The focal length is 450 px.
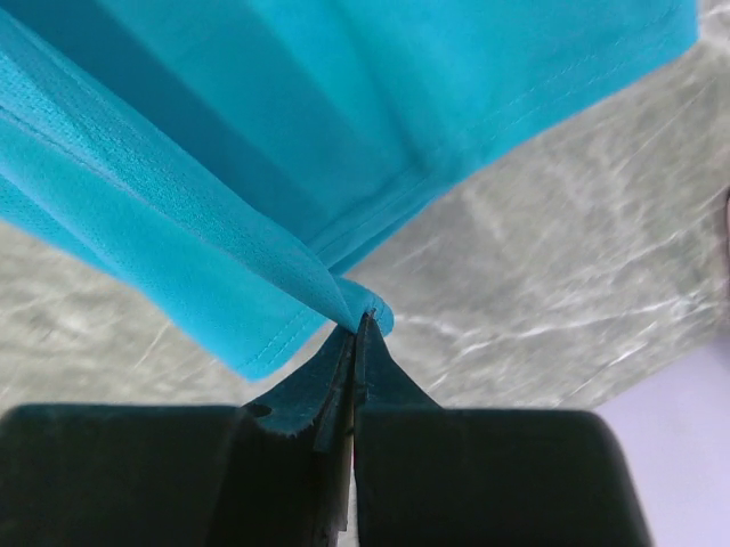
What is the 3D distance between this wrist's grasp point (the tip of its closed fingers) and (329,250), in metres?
0.053

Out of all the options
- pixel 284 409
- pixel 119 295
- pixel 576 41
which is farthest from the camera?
pixel 119 295

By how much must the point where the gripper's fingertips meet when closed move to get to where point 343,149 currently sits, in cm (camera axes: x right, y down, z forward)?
(-0.6, -6.5, 2.1)

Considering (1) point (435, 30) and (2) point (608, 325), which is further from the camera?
(2) point (608, 325)

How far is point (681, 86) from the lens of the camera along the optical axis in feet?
0.641

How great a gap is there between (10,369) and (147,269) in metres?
0.087

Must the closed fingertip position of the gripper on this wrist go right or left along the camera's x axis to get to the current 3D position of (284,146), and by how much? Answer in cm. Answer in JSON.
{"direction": "left", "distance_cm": 2.7}

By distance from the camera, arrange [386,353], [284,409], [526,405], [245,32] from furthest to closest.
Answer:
[526,405], [245,32], [386,353], [284,409]

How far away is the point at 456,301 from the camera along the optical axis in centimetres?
24.8

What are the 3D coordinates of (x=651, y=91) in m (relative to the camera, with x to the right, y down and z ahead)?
(0.121, -0.078, 0.193)

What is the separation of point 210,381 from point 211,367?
0.011 meters

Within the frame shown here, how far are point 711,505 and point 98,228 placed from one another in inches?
17.10

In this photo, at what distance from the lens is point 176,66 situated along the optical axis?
0.140 metres

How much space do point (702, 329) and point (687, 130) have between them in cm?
20.4

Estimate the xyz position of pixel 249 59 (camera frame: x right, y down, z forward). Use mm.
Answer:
(-40, -68, 143)

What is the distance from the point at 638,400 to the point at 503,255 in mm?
258

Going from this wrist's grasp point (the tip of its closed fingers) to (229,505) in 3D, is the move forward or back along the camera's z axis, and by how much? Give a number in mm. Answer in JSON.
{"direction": "back", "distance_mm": 116}

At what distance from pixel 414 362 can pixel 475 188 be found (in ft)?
0.394

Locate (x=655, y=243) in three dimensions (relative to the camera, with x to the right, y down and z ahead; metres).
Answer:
(0.166, -0.016, 0.262)

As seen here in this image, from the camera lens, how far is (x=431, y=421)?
33 millimetres

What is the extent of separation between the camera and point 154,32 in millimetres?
133

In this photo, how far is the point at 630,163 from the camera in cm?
21.6

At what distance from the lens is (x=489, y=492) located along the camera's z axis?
0.030 metres

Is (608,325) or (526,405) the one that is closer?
(608,325)

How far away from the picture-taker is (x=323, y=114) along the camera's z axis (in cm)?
16.0

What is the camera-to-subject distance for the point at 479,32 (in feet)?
0.507
